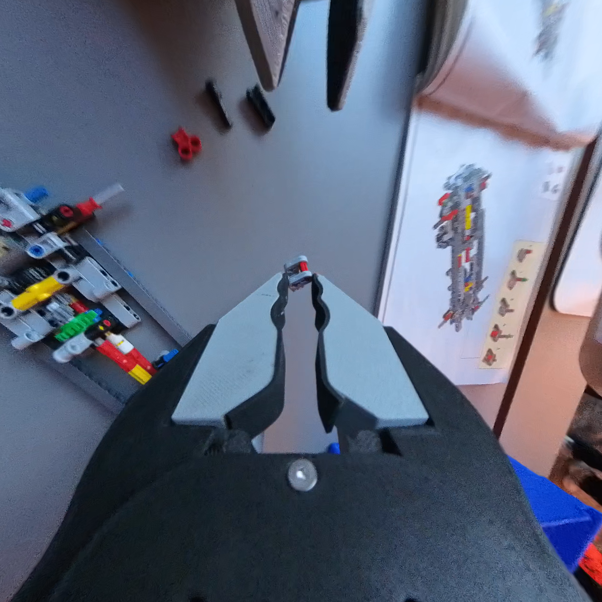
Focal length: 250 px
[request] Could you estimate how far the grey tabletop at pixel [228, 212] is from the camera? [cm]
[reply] 18 centimetres
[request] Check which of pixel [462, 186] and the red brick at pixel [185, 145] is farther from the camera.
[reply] pixel [462, 186]
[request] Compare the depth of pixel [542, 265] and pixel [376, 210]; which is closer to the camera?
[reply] pixel [376, 210]
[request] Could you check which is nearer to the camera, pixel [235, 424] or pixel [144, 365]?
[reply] pixel [235, 424]
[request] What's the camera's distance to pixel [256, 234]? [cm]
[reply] 19 centimetres
